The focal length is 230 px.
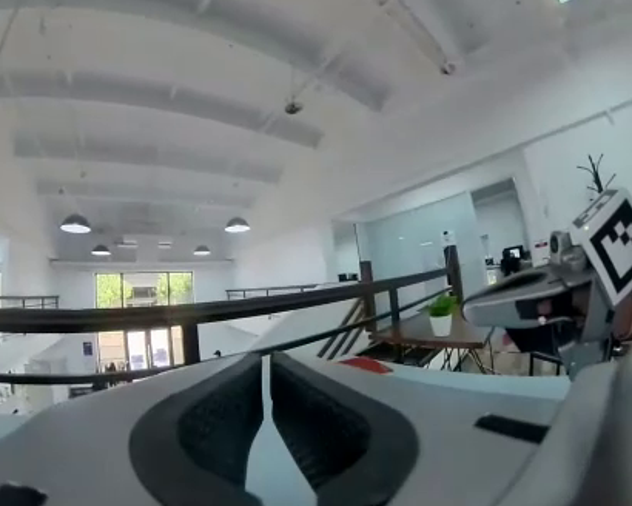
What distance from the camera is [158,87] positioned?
228.6 cm

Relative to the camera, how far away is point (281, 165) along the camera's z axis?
5.240 meters

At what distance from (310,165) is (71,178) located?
507.6 cm

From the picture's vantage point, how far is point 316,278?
495.3 cm

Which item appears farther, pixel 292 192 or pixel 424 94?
pixel 292 192

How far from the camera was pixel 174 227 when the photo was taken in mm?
5269

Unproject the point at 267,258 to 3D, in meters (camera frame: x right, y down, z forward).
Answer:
(-1.256, 0.145, 5.954)

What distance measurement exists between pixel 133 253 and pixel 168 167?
8.746 ft

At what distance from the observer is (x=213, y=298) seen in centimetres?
579.5

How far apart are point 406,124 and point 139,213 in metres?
5.964

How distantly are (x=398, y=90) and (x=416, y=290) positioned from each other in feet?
11.192

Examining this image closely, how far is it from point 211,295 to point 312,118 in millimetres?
4895

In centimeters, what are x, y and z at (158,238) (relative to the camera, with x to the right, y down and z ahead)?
(-403.9, -35.9, 508.3)

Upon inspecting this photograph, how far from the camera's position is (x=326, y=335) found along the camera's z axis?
1.229 meters

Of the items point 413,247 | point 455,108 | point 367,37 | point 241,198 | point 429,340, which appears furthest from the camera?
point 241,198

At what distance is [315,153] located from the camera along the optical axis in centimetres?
477.3

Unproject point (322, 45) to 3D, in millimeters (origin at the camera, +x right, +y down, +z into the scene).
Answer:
(206, -2526, 2292)

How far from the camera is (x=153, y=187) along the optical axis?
4268 mm

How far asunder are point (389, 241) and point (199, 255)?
4866 millimetres

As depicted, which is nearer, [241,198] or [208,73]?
[208,73]

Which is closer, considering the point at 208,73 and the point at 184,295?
the point at 208,73

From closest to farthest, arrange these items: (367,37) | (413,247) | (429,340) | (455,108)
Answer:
(429,340), (367,37), (455,108), (413,247)

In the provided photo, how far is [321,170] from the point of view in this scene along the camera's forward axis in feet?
15.333
